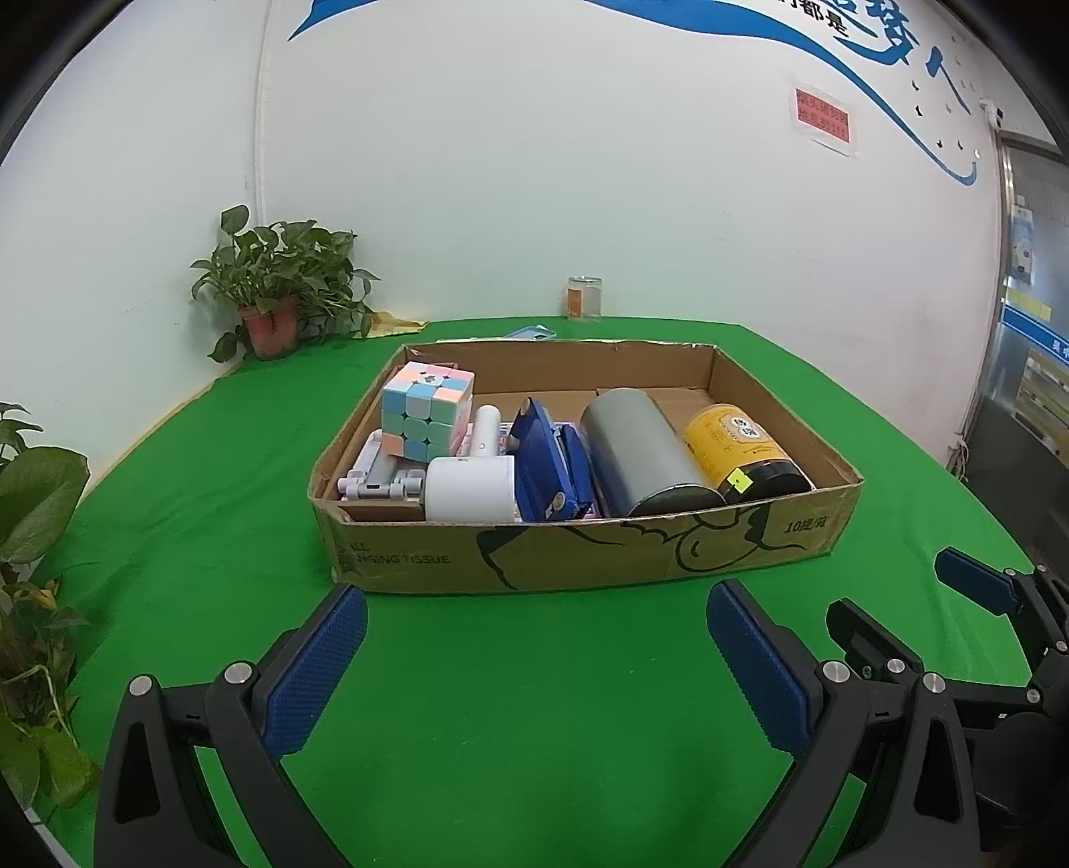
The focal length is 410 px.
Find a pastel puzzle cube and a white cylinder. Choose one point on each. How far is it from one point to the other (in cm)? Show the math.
Pastel puzzle cube: pixel (425, 399), depth ≈ 29.9 cm
White cylinder: pixel (469, 489), depth ≈ 26.7 cm
Gap in the image plane ≈ 7.6 cm
Depth gap = 29.9 − 26.7 = 3.2 cm
Total distance = √(gap in the image plane² + depth gap²) = √(7.6² + 3.2²) = 8.2 cm
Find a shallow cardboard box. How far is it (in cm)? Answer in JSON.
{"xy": [380, 547], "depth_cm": 27.2}
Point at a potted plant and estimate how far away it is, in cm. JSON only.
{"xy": [287, 276], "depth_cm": 71.4}
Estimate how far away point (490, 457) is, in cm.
28.4
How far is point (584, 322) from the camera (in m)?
1.038
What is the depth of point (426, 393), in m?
0.301
